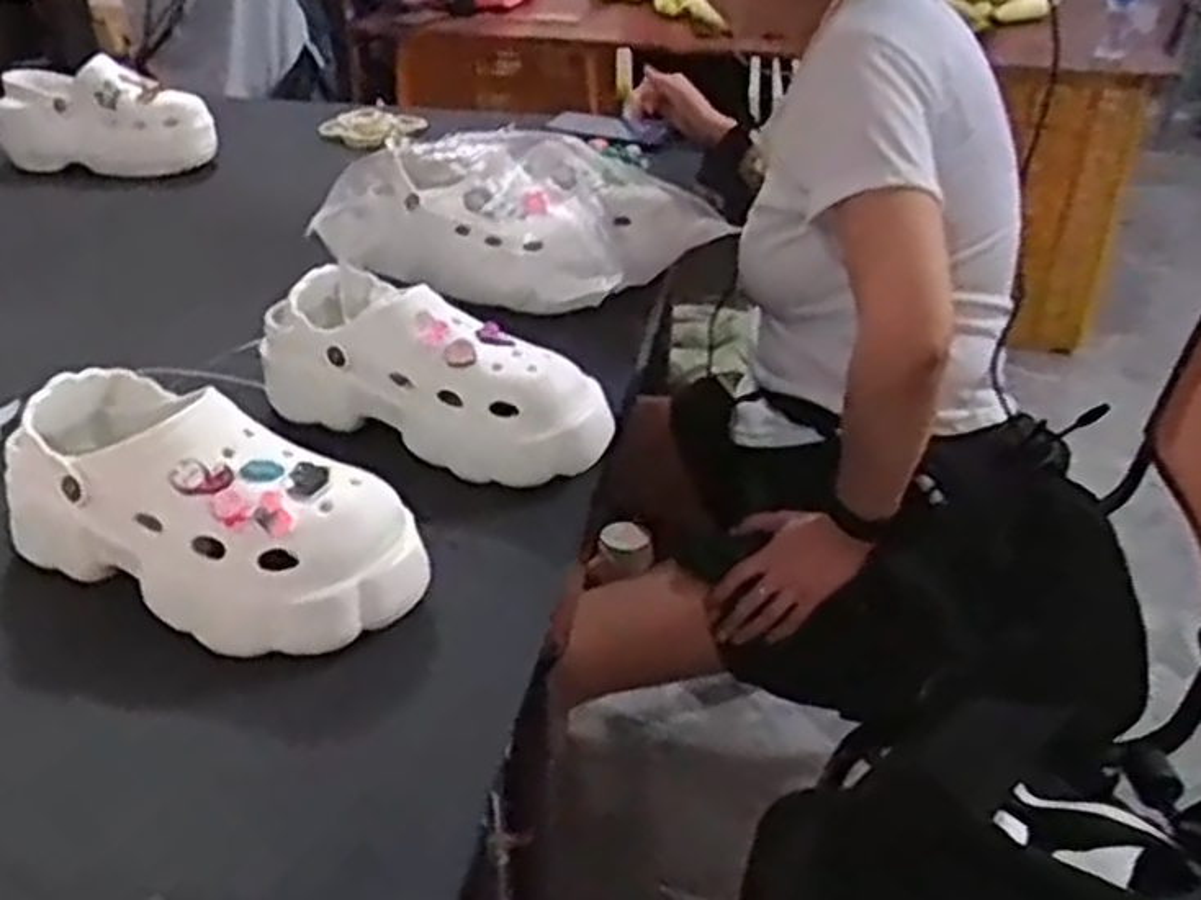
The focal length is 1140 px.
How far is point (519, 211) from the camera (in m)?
1.04
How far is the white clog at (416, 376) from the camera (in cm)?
81.1
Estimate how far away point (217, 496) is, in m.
0.61
